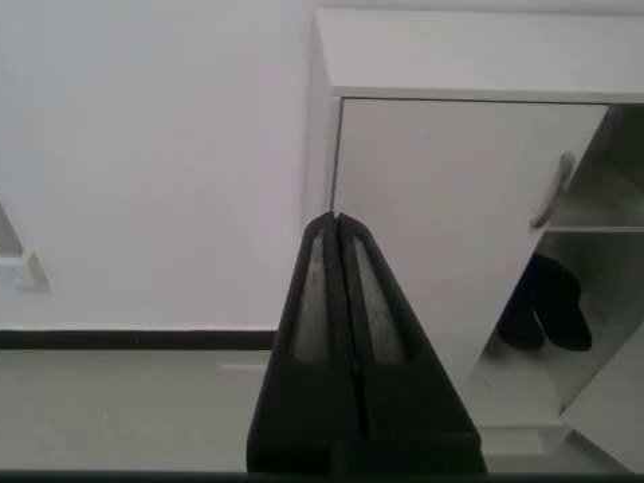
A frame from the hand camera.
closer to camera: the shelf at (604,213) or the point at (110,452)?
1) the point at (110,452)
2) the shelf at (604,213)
2) the shelf at (604,213)

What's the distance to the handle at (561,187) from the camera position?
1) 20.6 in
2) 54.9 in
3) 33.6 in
1) 20.6 in

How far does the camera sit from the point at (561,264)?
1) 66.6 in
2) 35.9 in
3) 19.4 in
2) 35.9 in

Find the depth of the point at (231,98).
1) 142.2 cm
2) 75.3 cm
2) 75.3 cm

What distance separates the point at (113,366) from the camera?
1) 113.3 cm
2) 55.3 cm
1) 113.3 cm

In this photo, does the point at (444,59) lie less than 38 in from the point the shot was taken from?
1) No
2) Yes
2) Yes

